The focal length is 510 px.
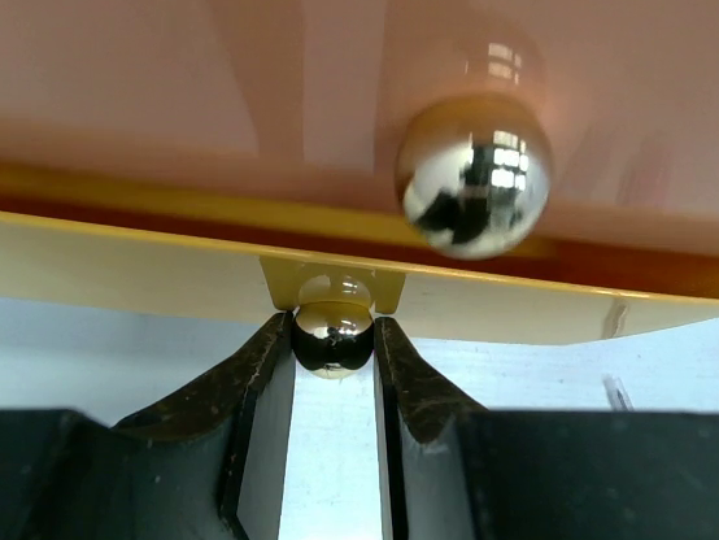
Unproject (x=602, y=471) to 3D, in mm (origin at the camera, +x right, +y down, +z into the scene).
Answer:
(15, 13, 32)

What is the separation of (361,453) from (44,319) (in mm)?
170

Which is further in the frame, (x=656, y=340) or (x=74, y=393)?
(x=656, y=340)

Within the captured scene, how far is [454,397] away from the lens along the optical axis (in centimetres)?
8.8

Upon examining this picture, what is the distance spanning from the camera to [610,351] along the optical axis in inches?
12.81

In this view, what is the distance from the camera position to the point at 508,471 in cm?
3.3

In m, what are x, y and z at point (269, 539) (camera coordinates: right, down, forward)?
(-0.020, 0.059, 0.111)

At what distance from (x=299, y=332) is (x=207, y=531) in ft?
0.225

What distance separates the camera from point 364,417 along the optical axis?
271 mm

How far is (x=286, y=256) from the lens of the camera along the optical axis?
117 millimetres

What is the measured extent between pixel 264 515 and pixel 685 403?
0.329m

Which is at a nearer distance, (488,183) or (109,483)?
(109,483)

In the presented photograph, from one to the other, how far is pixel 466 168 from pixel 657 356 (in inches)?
12.68

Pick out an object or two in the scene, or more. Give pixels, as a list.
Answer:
- yellow drawer (104, 260)
- orange drawer (208, 59)

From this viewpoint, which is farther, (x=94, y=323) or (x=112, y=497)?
(x=94, y=323)

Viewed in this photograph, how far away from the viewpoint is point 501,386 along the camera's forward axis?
0.977 ft

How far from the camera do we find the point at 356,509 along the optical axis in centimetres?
25.8

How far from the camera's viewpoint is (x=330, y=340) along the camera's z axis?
0.427ft
